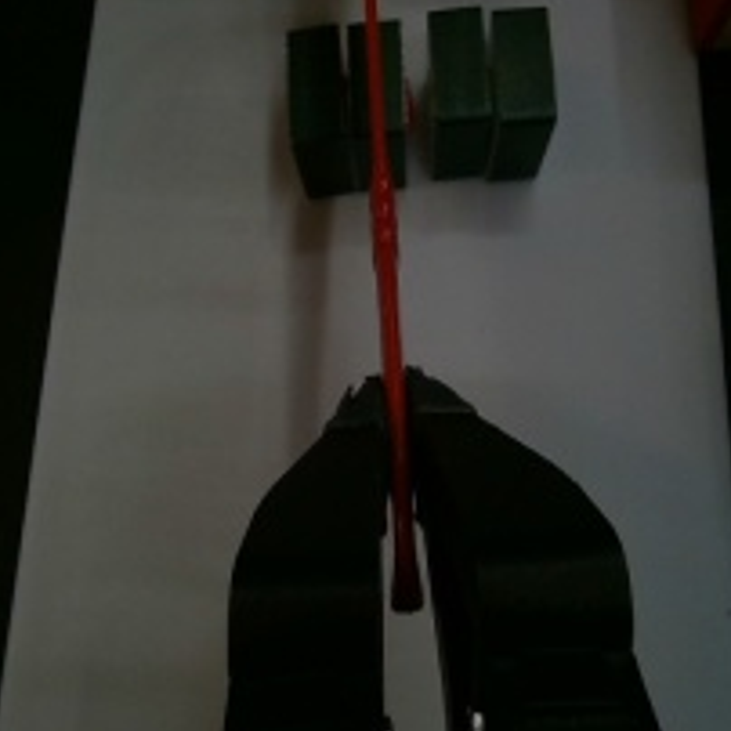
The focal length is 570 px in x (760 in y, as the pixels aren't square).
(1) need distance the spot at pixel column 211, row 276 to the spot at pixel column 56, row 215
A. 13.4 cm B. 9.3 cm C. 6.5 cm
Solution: C
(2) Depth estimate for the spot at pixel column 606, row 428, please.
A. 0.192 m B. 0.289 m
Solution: A
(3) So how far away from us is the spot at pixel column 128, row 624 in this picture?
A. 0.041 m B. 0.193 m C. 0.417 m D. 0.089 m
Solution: B
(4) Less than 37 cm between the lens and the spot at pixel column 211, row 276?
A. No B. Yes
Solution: B
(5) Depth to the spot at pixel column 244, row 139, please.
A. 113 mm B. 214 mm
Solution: B
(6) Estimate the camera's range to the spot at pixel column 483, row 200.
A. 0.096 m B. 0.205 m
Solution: B
